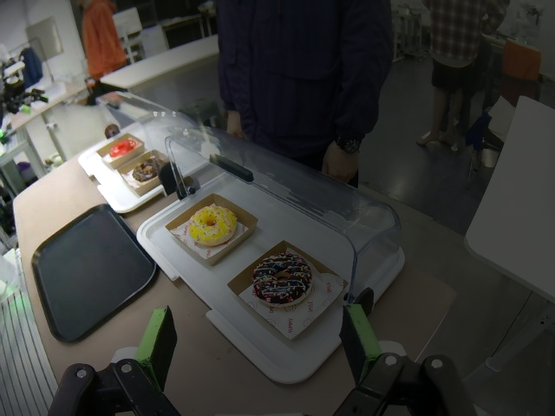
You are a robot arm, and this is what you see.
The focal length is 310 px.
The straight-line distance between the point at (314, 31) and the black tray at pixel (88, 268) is 0.715 metres.
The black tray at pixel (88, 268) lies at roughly 0.577 metres from the camera.
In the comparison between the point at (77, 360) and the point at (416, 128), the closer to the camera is the point at (77, 360).
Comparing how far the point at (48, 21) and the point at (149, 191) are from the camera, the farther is the point at (48, 21).
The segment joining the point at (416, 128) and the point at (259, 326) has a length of 2.675 metres.
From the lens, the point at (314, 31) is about 0.613 metres away.
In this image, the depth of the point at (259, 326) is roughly 0.454 metres.
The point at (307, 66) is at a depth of 0.667 metres.
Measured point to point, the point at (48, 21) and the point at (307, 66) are 5.411 metres apart.
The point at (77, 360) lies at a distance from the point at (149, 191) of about 0.447 metres.
